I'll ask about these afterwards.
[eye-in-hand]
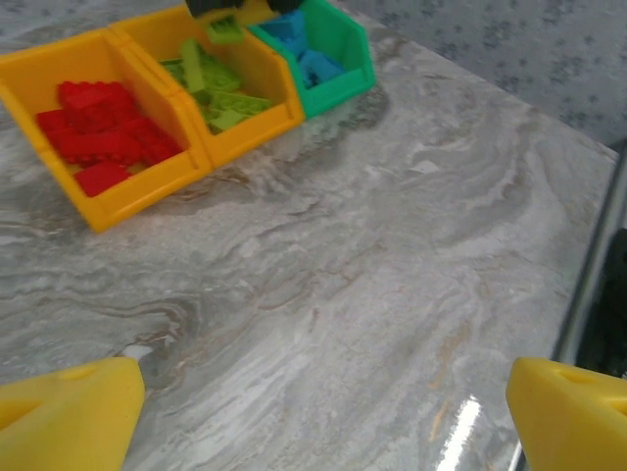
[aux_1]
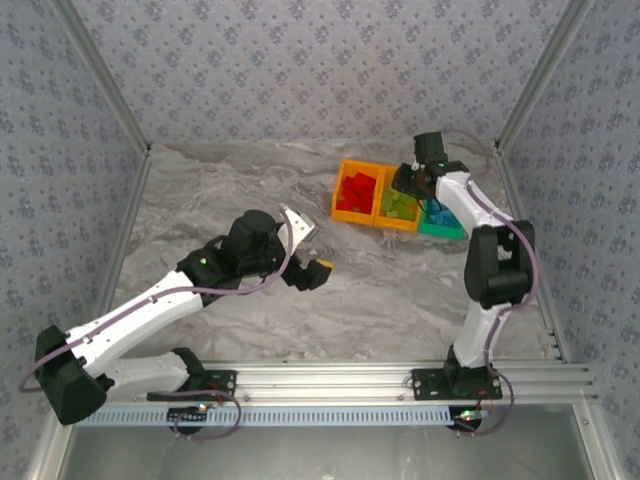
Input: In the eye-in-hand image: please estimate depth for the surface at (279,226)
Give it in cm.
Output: 38.7 centimeters
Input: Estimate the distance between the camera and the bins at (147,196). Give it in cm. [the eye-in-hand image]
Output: 34.3 centimeters
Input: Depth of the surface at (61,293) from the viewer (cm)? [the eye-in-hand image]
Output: 32.0 centimeters
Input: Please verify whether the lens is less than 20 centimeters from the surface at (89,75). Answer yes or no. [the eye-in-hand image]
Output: No
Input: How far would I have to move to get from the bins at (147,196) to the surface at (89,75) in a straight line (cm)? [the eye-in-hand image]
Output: 16.6 centimeters
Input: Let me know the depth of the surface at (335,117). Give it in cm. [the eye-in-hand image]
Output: 48.3 centimeters
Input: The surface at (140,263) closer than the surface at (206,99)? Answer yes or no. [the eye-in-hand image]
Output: Yes
